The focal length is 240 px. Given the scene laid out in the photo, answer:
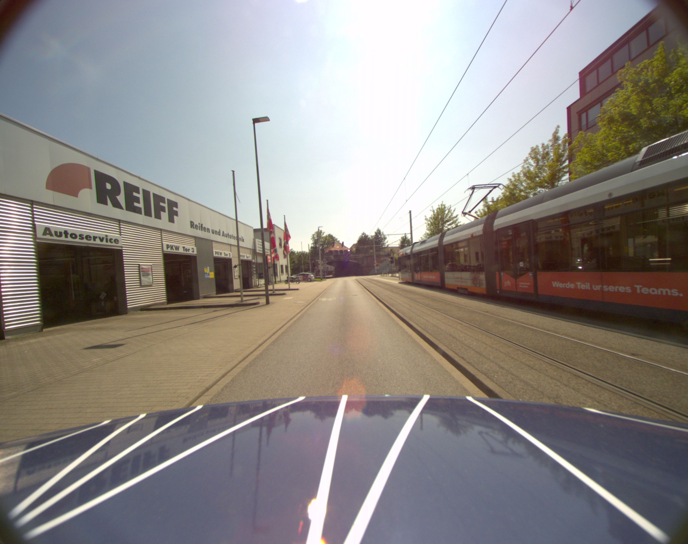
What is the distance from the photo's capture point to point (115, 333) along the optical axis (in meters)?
7.87

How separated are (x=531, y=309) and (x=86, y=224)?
16510mm

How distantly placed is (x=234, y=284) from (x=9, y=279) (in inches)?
567

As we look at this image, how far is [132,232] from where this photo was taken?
11.6 m

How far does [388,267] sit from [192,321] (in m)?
62.8

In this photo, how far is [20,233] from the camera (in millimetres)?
7517

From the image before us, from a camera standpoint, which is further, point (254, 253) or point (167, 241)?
point (254, 253)

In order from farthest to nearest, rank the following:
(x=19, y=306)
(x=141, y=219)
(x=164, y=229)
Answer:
1. (x=164, y=229)
2. (x=141, y=219)
3. (x=19, y=306)

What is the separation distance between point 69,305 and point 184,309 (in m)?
7.34

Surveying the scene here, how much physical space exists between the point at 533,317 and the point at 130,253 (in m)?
16.1

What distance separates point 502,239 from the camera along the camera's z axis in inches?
322

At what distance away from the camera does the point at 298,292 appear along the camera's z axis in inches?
780

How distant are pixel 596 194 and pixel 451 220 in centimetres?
3582

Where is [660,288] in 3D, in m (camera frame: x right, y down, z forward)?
(5.27, 0.23, 4.04)

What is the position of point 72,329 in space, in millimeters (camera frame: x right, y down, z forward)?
(-9889, 1992, 8750)

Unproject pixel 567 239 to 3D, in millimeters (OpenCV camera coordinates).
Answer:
(7251, -1128, 7876)

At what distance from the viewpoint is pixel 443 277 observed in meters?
13.2

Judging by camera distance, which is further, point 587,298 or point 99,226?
point 99,226

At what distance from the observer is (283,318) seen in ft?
29.4

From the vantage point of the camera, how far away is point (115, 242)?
10501 mm

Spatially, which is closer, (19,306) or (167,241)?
(19,306)

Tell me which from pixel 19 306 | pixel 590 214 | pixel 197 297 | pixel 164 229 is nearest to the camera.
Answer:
pixel 590 214

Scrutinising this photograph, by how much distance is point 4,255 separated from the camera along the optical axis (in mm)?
7155
